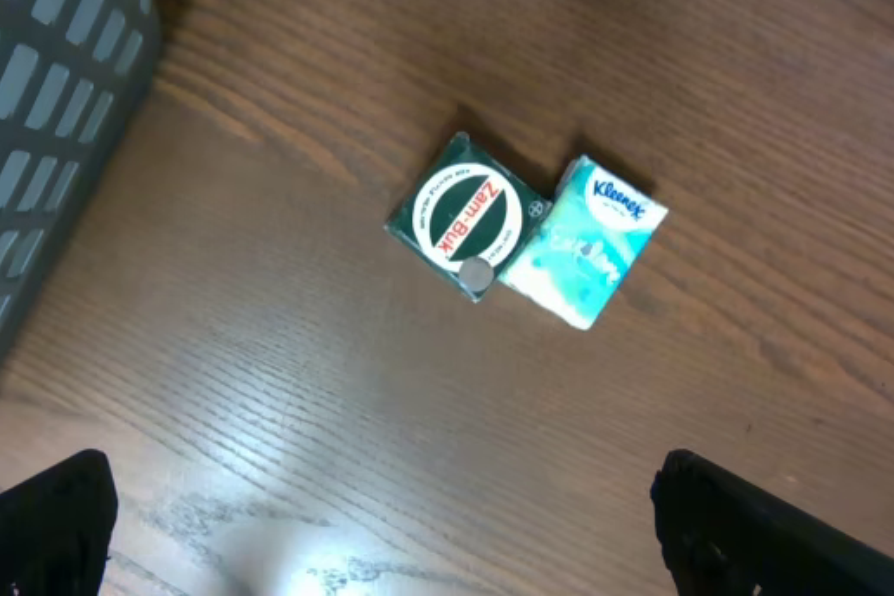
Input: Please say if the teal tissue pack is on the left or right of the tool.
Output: right
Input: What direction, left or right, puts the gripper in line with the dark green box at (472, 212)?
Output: right
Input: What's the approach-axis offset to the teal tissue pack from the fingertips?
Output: about 18.5 centimetres
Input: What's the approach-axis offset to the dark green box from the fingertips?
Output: about 20.1 centimetres
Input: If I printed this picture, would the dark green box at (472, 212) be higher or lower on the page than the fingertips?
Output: higher
